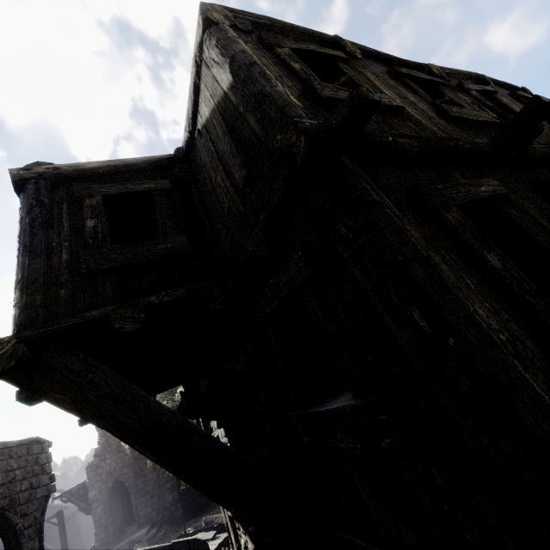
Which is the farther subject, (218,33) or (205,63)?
(205,63)

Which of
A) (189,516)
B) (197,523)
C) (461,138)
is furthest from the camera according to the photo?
(189,516)

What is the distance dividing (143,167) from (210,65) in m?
2.11

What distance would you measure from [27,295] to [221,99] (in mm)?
2991

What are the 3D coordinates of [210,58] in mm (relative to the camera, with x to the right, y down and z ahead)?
(-727, -2453, 3121)

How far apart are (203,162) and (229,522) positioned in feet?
24.5

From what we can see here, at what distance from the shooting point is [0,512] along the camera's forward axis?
9516 millimetres

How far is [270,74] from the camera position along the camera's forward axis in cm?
252

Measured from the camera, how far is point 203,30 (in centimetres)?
316

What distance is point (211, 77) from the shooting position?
325 centimetres

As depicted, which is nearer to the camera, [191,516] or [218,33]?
[218,33]

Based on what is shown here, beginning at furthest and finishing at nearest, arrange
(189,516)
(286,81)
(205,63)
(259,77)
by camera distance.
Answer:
(189,516) > (205,63) > (286,81) > (259,77)

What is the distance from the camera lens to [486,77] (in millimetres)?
6094

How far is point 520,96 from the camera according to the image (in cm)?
646

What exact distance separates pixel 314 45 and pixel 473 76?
5.01m

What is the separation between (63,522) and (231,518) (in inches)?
910

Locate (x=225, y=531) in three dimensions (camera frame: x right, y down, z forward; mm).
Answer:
(-1923, 9984, 10703)

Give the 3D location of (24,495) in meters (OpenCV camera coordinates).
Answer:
(-9.74, 8.57, 10.69)

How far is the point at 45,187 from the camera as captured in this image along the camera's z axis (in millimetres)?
3773

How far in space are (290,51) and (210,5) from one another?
1073 millimetres

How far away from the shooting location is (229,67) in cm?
278

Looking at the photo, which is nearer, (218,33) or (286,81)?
(286,81)

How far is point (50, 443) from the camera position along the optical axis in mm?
13031
